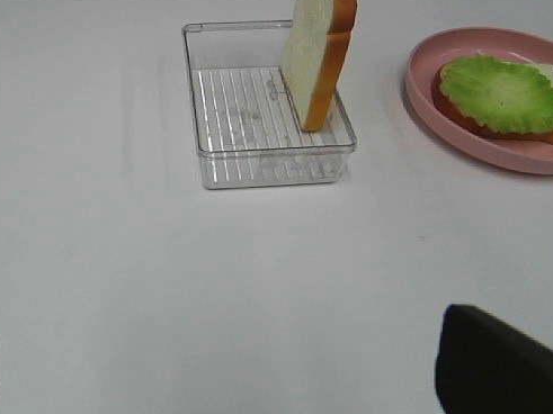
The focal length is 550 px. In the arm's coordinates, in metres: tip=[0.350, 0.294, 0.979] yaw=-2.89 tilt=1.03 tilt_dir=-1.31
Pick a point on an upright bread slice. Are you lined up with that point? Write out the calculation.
Upright bread slice: pixel (321, 41)
Spot straight below the gripper: below the image
Offset right in the image ≈ 0.092 m
Offset up in the image ≈ 0.349 m
Image right, in the arm's axes = (cos(yaw), sin(yaw)) = (cos(-2.89), sin(-2.89)) = (-0.969, -0.249)
Image up, in the arm's axes = (-sin(yaw), cos(yaw)) = (0.249, -0.969)
Move = offset right · image right + offset up · image up = 0.092 · (-0.969, -0.249) + 0.349 · (0.249, -0.969) = (-0.002, -0.361) m
New position = tip + move = (0.350, 0.294) + (-0.002, -0.361) = (0.348, -0.067) m
Distance to move = √((-0.002)² + (-0.361)²) = 0.361 m
Lined up (within 0.02 m)? 0.361 ≥ 0.02, so no
